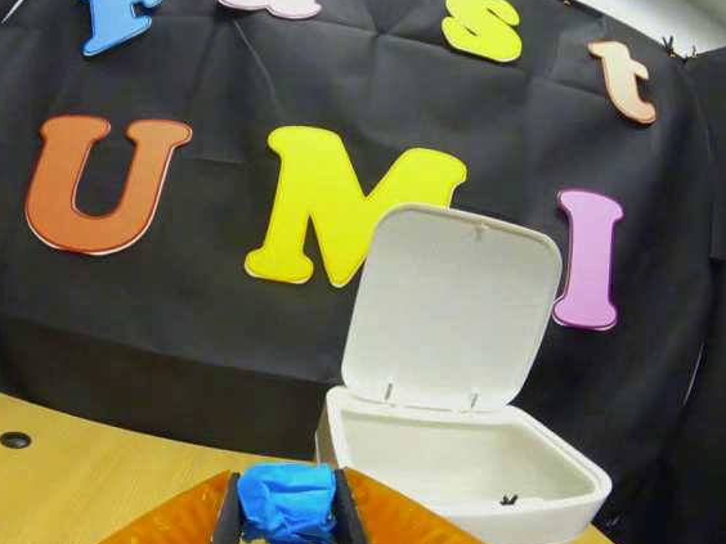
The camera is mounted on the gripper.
The garbage bin seen at (470, 475) lies at roughly 0.332m from the camera.
The camera is separated from the crumpled paper seen at (287, 509) by 0.107m.
Measured from the camera, the closer of pixel (363, 305) and pixel (119, 14) is pixel (363, 305).
Measured from the camera, pixel (277, 450) is 0.616m away.
From the viewpoint of this photo, pixel (579, 151) is 0.724m away.
Measured in 3D, the distance from pixel (301, 363) to the crumpled paper seen at (287, 509) is 0.526m.
The distance from the camera to pixel (389, 95) is 0.667m.
